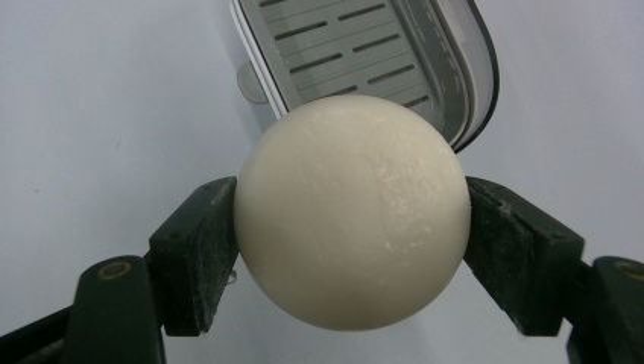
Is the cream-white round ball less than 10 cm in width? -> Yes
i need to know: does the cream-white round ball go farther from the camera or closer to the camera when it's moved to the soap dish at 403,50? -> Farther
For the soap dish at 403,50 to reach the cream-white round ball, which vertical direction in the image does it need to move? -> Down
